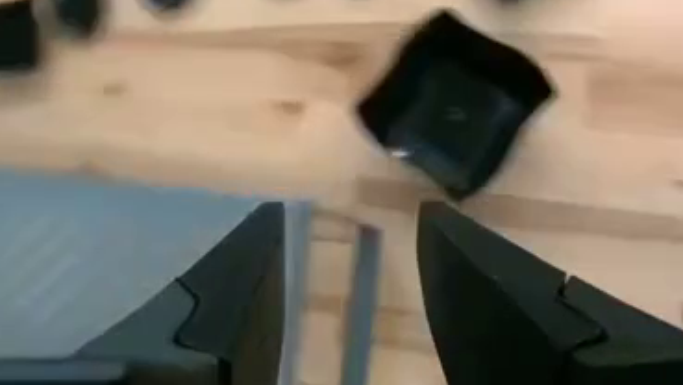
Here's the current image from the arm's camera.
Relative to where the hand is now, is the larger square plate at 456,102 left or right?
right
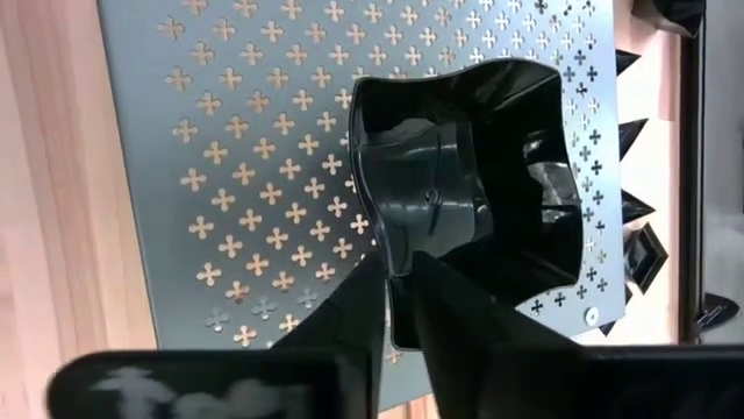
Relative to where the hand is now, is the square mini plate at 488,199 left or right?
right
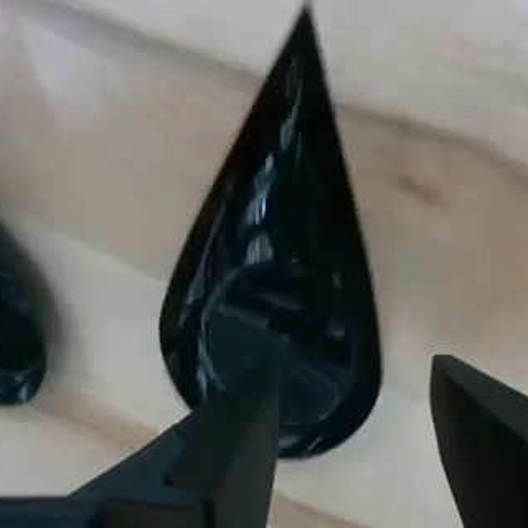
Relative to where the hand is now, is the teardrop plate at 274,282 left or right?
left
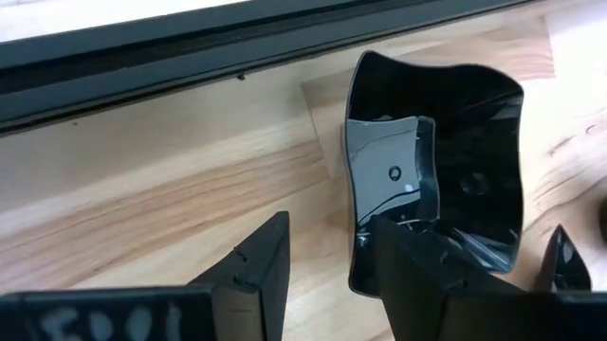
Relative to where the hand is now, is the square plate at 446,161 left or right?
right
